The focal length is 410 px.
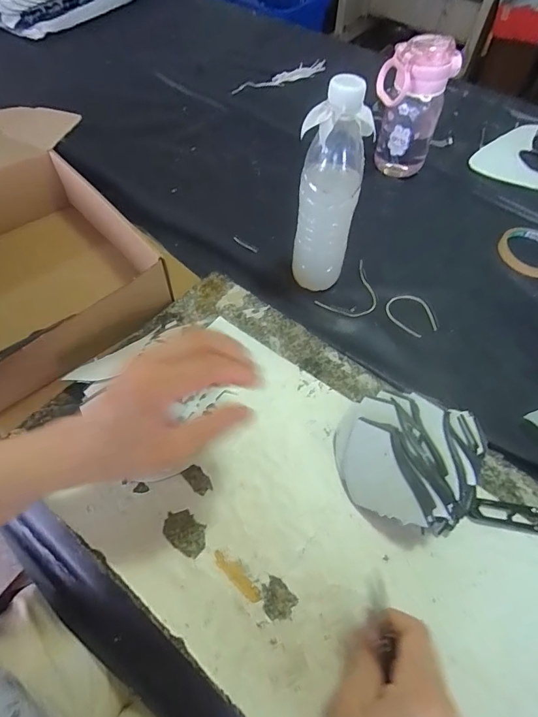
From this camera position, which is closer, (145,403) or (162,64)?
(145,403)

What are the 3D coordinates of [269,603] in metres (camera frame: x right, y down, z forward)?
(0.001, 0.195, 0.324)

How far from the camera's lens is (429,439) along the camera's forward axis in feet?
1.16

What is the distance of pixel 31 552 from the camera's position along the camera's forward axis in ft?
1.49

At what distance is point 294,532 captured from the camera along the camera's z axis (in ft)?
1.15

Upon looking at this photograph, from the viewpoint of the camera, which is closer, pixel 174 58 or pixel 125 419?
pixel 125 419

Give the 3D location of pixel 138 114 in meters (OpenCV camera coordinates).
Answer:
(-0.244, -0.454, 0.756)

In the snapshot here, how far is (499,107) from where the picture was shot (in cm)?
79.2

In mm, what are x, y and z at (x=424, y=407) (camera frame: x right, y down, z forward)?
(141, 44, 370)

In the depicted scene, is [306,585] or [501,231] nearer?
[306,585]

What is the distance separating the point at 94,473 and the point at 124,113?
2.460 ft

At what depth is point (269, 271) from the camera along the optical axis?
57.1 cm

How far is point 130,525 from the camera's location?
1.155 ft

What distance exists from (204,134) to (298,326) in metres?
0.48

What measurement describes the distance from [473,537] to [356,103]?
1.304ft

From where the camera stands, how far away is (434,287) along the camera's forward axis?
53.9 centimetres

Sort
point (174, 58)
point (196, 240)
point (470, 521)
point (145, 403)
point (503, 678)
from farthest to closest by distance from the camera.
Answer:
1. point (174, 58)
2. point (196, 240)
3. point (470, 521)
4. point (503, 678)
5. point (145, 403)

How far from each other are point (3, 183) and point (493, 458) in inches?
26.05

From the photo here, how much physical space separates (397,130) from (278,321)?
14.85 inches

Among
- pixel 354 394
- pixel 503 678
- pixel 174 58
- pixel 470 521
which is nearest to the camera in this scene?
pixel 503 678

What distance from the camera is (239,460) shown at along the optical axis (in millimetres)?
381

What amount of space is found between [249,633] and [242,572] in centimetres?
4.2

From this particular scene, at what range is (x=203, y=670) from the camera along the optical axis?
299 millimetres
